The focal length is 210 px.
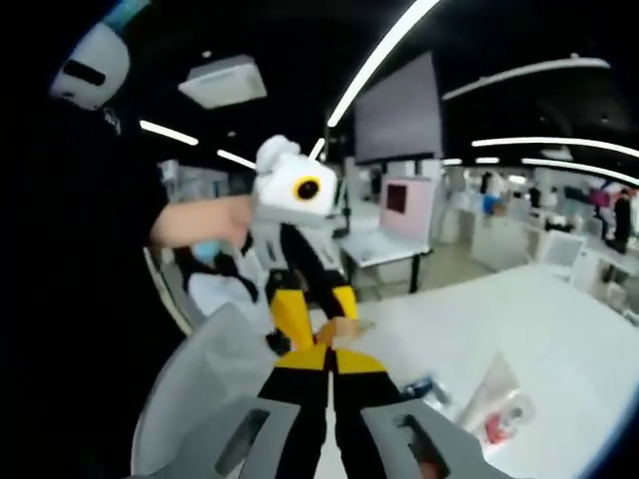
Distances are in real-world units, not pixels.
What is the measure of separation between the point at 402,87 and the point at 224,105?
278.2 centimetres

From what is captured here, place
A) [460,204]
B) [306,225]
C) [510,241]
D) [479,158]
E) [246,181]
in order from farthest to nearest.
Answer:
[246,181] → [479,158] → [460,204] → [510,241] → [306,225]

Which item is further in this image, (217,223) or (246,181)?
(246,181)

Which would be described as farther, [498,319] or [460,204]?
[460,204]

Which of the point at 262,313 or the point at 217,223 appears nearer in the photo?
the point at 217,223

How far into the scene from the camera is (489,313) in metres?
0.487

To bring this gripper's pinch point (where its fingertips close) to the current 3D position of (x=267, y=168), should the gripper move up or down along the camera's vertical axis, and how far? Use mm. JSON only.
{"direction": "up", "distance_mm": 136}

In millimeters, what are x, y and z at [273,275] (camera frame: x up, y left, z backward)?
(-20, 47, -162)

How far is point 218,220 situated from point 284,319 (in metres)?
0.175

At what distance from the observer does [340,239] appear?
847 millimetres

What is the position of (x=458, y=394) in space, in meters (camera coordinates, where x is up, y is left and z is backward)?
(-0.268, -0.235, -0.273)

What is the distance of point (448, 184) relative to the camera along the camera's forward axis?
394.2cm

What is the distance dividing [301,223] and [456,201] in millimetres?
3482

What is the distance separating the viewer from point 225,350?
0.272m

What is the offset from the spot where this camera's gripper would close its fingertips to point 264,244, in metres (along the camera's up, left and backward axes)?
(0.060, 0.071, -0.053)

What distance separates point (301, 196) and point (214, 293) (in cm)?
61.4

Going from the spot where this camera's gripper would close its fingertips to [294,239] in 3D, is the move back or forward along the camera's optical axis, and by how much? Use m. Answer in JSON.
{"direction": "forward", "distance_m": 0.084}

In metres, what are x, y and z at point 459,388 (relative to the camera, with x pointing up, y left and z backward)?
(-0.264, -0.243, -0.286)

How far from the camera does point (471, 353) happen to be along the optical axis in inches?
14.37

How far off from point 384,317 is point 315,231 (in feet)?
1.373

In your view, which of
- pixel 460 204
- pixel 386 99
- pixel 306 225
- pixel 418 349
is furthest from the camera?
pixel 460 204

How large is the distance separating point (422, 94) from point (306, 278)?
1.959ft

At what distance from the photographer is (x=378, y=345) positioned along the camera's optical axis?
1.471 ft

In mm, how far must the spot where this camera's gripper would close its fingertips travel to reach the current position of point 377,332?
410

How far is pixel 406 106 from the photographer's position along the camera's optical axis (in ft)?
1.712

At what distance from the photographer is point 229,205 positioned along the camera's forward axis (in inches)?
9.56

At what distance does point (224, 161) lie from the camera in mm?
4922
